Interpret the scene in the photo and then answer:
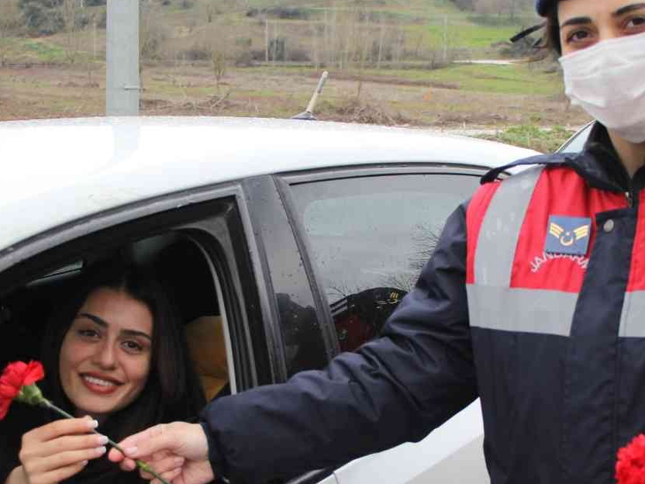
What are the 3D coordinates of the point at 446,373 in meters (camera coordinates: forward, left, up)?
(1.72, -0.22, -0.23)

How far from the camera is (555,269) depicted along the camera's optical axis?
1528 millimetres

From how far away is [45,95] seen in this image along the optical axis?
28.9 meters

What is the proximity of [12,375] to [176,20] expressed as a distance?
61.5 m

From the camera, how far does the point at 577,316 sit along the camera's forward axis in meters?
1.47

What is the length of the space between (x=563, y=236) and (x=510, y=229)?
0.10m

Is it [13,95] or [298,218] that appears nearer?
[298,218]

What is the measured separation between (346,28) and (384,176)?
46.1 m

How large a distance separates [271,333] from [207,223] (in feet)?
0.79

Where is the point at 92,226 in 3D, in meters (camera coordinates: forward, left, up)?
(1.58, 0.36, 0.02)

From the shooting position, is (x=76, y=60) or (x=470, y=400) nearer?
(x=470, y=400)

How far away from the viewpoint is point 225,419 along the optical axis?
5.46 feet

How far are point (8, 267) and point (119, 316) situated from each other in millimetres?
575

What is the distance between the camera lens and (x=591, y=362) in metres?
1.43

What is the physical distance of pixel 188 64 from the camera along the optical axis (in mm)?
45014

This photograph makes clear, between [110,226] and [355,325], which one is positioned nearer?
[110,226]

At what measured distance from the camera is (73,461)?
165 centimetres

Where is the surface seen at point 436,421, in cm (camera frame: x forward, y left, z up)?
(178, -21, -32)

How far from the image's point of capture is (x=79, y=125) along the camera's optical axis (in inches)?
91.6

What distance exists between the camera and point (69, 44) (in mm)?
42710

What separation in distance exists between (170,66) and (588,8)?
4410cm

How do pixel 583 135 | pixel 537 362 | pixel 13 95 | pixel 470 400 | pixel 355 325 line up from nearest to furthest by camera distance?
pixel 537 362 < pixel 470 400 < pixel 355 325 < pixel 583 135 < pixel 13 95

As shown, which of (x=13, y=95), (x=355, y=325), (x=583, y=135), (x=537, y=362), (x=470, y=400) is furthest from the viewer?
(x=13, y=95)
